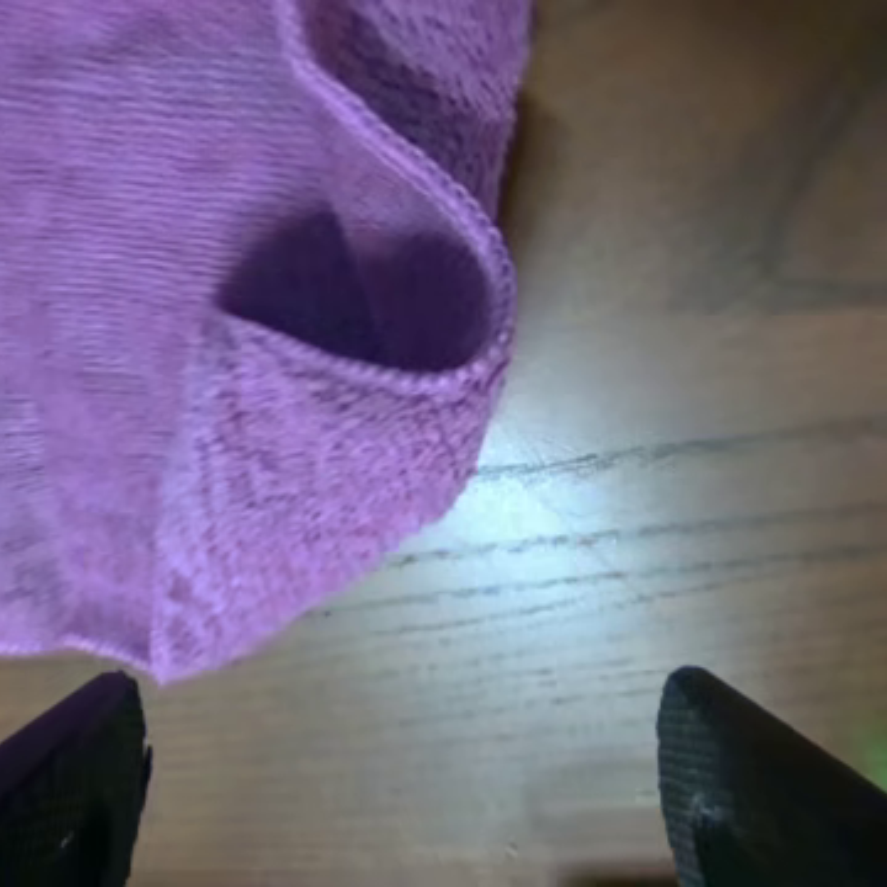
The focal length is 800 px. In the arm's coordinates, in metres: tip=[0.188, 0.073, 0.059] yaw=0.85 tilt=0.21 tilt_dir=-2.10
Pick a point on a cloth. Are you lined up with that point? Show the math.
Cloth: at (62, 279)
Where the gripper would land: (472, 444)
Offset right in the picture: about -0.085 m
Offset up in the picture: about 0.030 m
Picture right, in the arm's axes = (cos(yaw), sin(yaw)) = (cos(0.85), sin(0.85)) = (0.660, 0.751)
Picture up, in the arm's axes = (-sin(yaw), cos(yaw)) = (-0.751, 0.660)
Move = offset right * picture right + offset up * picture up = -0.085 * (0.660, 0.751) + 0.030 * (-0.751, 0.660) = (-0.079, -0.044) m
Target = tip + move = (0.188, 0.073) + (-0.079, -0.044) = (0.109, 0.029) m
Length of the move = sqrt((-0.079)^2 + (-0.044)^2) = 0.090 m
Lined up (within 0.02 m)? 0.090 >= 0.02, so no
